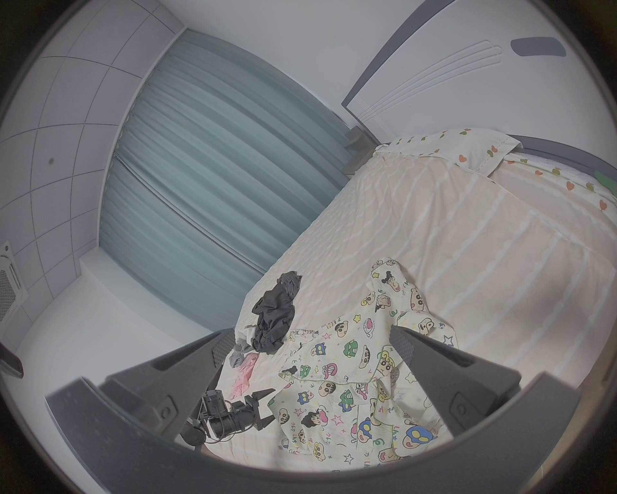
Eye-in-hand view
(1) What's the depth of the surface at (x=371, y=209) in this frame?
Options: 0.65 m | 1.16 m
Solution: 0.65 m
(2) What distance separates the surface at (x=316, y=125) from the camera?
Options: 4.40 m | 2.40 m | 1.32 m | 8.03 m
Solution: 1.32 m
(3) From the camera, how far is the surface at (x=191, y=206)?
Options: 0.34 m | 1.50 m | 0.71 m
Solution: 1.50 m
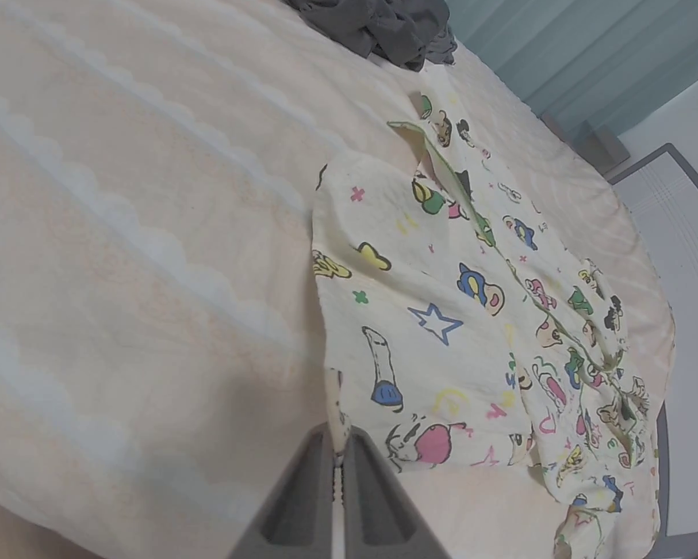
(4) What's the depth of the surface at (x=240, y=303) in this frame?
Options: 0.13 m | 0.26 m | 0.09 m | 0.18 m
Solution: 0.13 m
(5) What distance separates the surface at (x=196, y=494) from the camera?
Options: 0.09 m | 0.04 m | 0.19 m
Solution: 0.09 m
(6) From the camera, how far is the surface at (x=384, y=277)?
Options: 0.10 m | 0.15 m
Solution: 0.15 m
